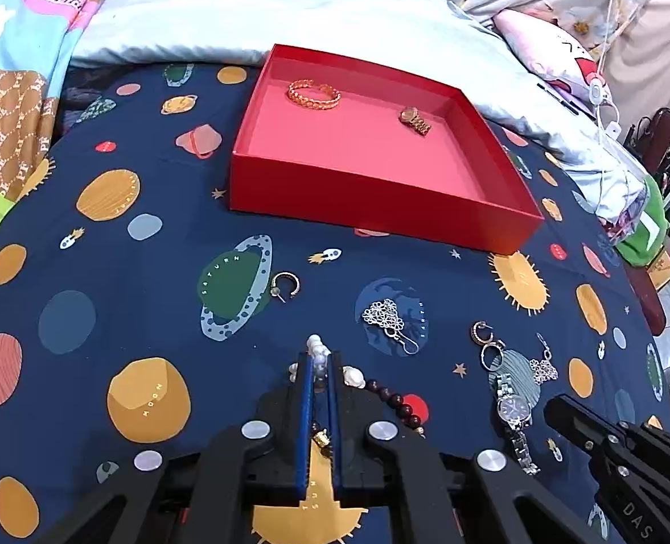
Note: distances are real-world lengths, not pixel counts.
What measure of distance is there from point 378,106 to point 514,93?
13.99 inches

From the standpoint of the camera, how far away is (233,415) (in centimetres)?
16.2

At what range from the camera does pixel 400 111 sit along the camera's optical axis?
39.4 centimetres

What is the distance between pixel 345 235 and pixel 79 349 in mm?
189

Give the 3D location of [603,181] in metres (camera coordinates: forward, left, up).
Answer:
(0.536, -0.545, 0.182)

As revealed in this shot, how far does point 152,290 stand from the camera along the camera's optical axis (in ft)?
0.616

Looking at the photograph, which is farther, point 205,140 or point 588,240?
point 588,240

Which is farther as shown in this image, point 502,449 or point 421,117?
point 421,117

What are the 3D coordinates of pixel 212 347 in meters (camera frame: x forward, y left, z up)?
(0.180, 0.067, -0.041)

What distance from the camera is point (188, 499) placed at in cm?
6.1

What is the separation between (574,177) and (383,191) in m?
0.529

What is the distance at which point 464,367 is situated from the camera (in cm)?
21.3

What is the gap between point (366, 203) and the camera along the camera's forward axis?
0.763ft

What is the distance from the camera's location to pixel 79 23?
0.298 metres

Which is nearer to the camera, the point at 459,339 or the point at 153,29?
the point at 459,339

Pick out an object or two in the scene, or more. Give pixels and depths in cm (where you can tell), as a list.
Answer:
- red tray [377, 209]: 23.7 cm
- gold hoop earring [286, 286]
- gold bangle [314, 94]
- small gold watch [414, 119]: 36.7 cm
- silver flower earring [388, 320]: 21.8 cm
- white pearl bracelet [317, 351]

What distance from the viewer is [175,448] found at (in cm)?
14.3

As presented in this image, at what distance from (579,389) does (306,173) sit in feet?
0.883
